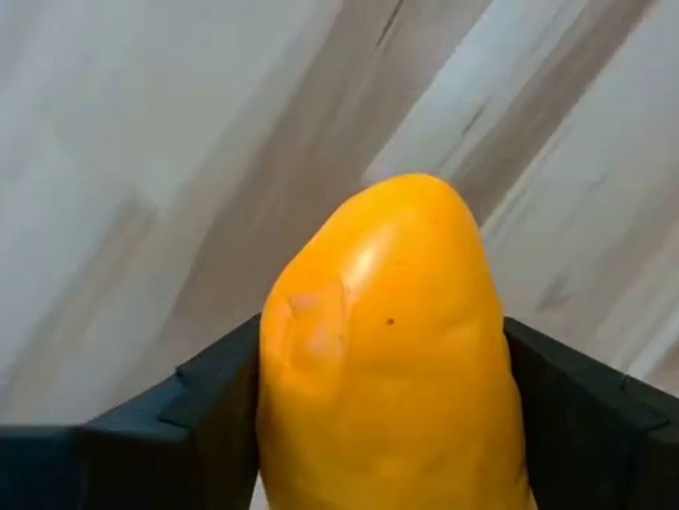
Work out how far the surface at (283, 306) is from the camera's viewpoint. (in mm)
87mm
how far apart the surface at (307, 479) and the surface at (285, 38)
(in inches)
5.0in
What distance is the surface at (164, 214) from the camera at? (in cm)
15.0cm
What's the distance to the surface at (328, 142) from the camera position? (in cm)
15.1cm
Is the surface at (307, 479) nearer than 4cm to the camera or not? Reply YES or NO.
NO
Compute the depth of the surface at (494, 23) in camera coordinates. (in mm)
151mm
